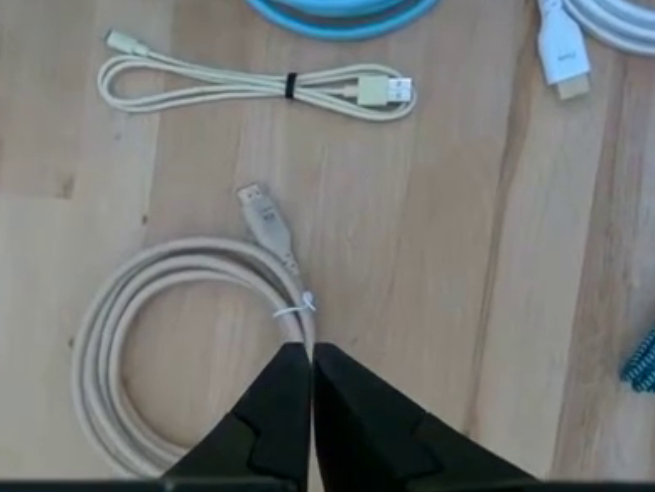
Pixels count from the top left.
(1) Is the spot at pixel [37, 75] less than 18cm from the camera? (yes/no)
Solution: No
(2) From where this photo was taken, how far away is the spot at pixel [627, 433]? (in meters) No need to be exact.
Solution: 0.30m
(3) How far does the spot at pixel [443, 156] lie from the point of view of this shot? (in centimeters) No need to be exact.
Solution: 30cm
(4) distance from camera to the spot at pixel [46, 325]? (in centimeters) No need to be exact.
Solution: 30cm
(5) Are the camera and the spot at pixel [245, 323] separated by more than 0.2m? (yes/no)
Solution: Yes
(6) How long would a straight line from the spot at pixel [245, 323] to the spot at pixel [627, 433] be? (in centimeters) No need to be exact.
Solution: 21cm
